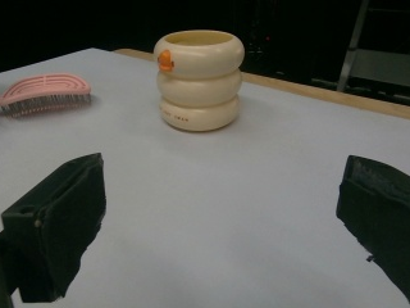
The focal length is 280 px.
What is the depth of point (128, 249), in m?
0.20
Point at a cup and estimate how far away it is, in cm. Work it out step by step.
Pixel: (198, 80)
Edge pixels: (158, 80), (241, 80)
Size in the image = 241 - 158 = 83 px
Real size ~ 9.4 cm
Distance = focal length * real size / size in the image = 280 * 9.4 / 83 = 31.7 cm
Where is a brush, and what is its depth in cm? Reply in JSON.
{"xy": [44, 94], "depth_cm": 37.2}
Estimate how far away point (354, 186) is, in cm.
8.3
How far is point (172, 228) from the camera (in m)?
0.21
